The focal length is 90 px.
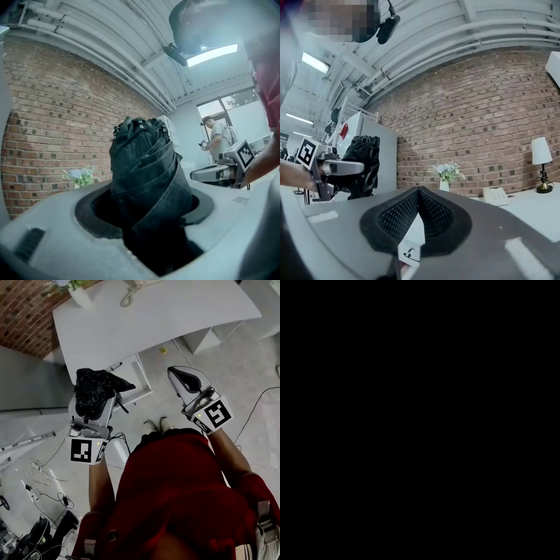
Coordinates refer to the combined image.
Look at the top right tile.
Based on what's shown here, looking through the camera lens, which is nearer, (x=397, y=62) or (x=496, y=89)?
(x=496, y=89)

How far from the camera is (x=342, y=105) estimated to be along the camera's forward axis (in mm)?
1999

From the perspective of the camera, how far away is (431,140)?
3.267 feet

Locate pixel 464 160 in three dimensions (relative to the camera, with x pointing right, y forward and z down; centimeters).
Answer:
(40.3, 77.9, 19.1)

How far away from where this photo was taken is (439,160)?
35.38 inches

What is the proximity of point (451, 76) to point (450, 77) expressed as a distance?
0.031m

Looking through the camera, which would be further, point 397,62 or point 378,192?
point 397,62

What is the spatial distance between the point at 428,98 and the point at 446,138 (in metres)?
0.614

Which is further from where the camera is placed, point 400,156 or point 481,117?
point 400,156

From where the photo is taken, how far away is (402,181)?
1.066 m

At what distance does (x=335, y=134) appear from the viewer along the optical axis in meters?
0.919

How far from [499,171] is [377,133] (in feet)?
3.911

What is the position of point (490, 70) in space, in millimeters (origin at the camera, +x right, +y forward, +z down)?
(852, 795, -858)

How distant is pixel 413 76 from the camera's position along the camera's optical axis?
1.463 metres

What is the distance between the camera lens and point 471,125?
817 millimetres

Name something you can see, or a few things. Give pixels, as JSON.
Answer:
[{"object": "umbrella", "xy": [371, 154]}, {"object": "lamp", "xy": [541, 161]}]

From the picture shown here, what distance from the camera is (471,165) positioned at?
73.6 cm

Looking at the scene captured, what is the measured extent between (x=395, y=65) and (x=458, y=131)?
1506 millimetres
